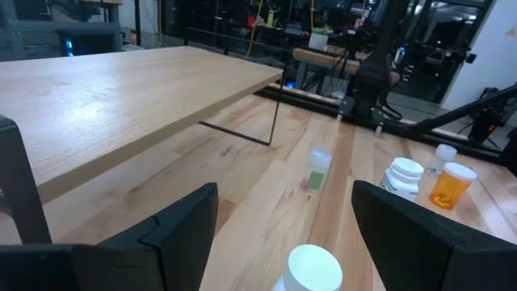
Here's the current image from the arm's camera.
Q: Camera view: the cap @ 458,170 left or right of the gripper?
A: right
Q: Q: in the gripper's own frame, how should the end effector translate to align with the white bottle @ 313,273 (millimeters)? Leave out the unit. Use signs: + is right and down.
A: [25, 84]
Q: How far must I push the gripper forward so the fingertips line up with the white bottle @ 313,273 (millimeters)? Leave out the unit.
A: 41
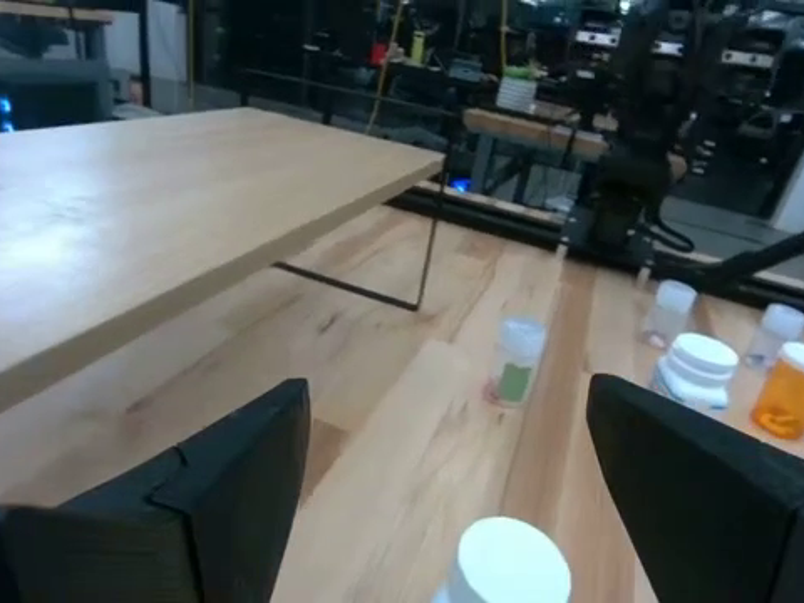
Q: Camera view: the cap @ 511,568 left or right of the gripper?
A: right
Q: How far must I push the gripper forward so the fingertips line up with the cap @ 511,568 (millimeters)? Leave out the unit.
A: 43
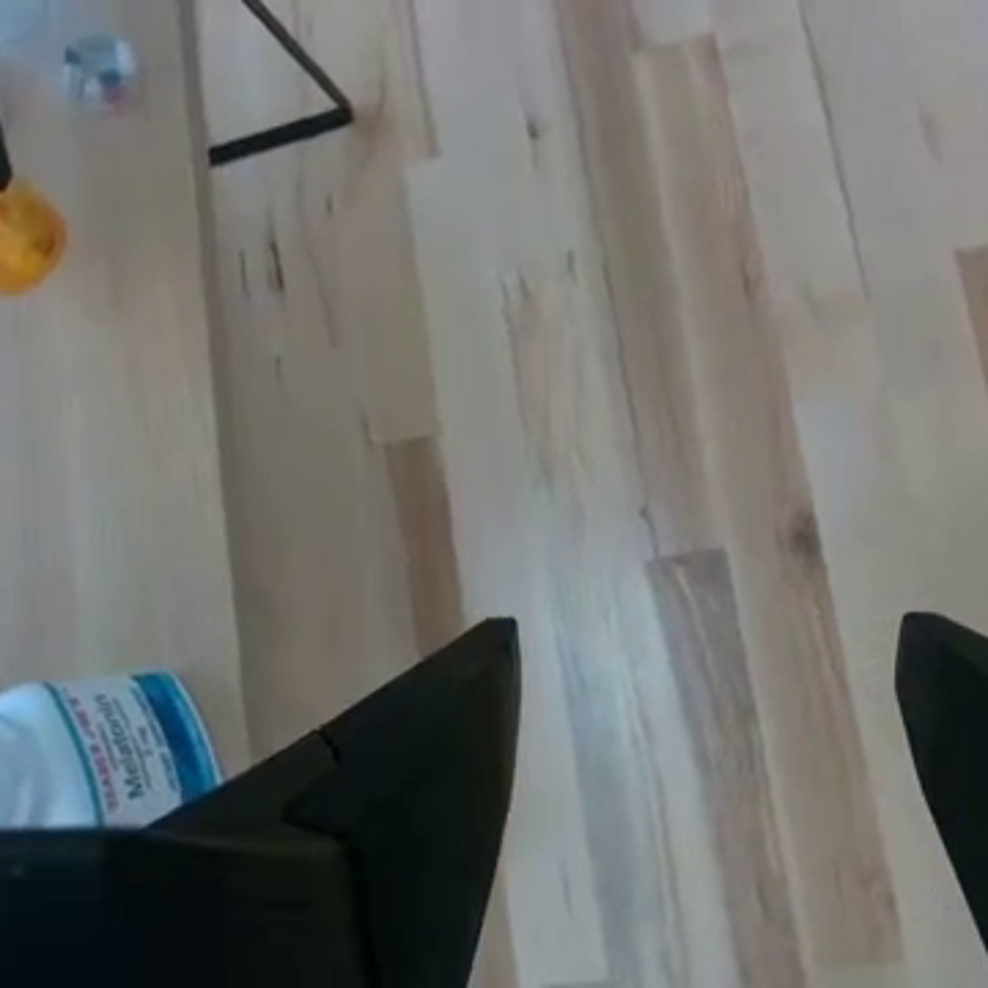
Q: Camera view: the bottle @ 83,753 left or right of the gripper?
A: left
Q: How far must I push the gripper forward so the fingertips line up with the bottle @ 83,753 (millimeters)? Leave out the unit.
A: 104
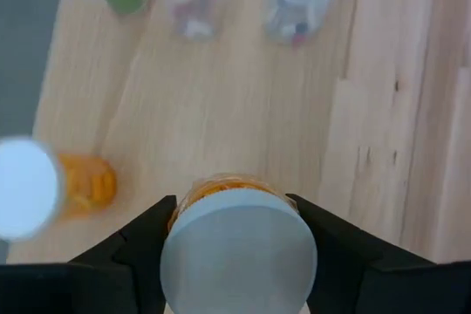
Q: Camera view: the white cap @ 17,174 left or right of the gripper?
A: left
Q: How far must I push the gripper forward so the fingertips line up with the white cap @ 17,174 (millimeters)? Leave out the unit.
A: 19
